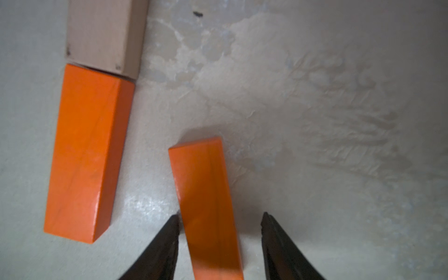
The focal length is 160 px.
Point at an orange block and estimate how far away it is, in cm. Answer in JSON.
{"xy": [97, 94], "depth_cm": 8.0}
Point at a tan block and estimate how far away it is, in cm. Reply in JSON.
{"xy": [106, 24], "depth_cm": 7.6}
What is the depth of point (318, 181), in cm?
10.0
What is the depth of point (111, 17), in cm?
7.5
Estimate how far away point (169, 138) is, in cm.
9.7
